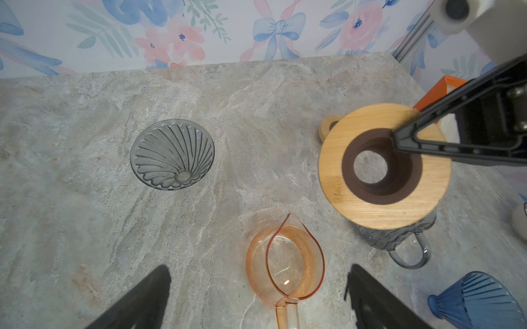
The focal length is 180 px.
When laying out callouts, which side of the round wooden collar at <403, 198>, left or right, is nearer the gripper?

left

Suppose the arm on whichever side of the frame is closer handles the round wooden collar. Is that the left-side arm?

no

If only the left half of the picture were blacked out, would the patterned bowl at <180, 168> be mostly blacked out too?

yes

